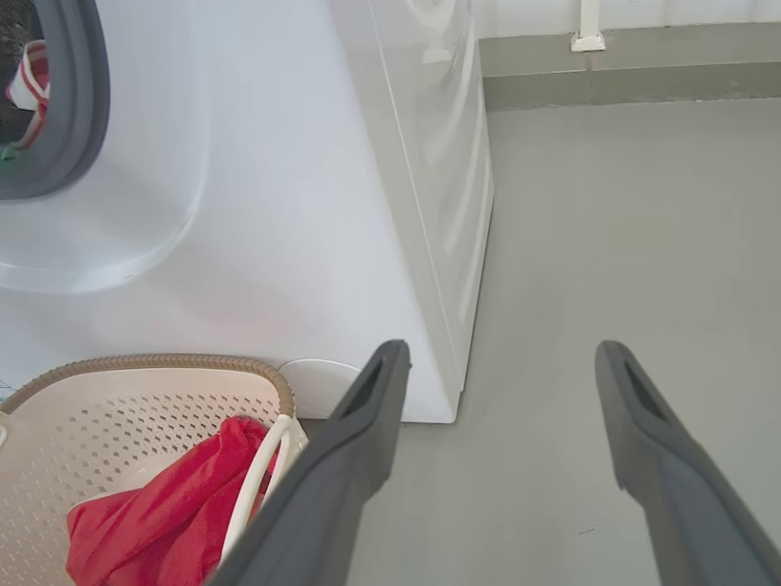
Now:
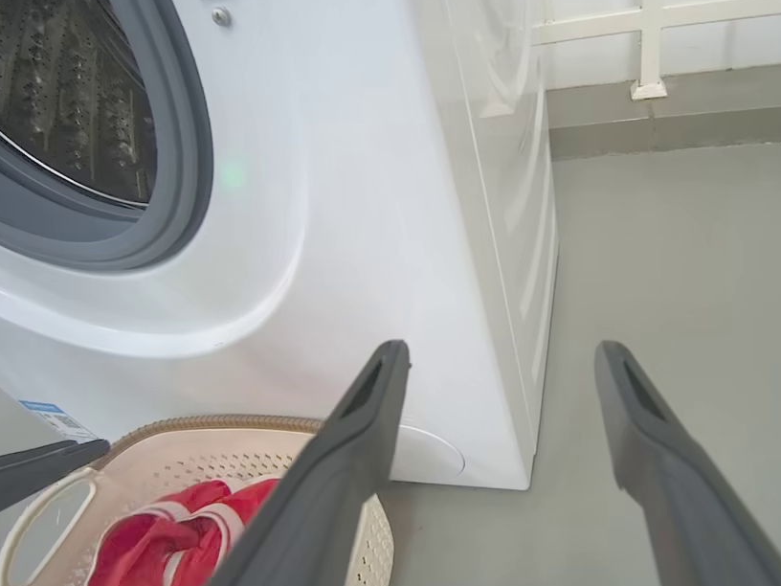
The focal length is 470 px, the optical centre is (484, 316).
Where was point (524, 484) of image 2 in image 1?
[450, 417]
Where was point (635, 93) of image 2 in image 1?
[574, 45]
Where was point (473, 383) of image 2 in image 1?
[394, 314]
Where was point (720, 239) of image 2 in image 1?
[647, 191]
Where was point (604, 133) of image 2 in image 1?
[543, 84]
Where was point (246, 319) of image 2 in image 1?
[157, 250]
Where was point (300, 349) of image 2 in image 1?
[215, 281]
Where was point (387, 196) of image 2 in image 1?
[293, 113]
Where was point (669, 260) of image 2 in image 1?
[599, 211]
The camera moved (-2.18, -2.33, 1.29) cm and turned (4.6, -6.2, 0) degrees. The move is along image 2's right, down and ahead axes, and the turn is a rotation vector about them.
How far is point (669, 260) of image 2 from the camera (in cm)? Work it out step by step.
Same point in image 1: (599, 211)
Lens distortion: small
Corrected for the turn = (599, 211) rotated by (-4.6, 6.2, 0) degrees = (652, 247)
Parallax in x = 652 - 669 = -17 px
Pixels from centre = 652 - 484 = 168 px
Depth = (focal length × move right - pixels from centre × move ahead) / parallax = (470 × (-2.18) - 168 × 1.29) / (-17) = (-1024.6 - 216.72) / (-17) = -1241.32 / (-17) = 73.0 cm
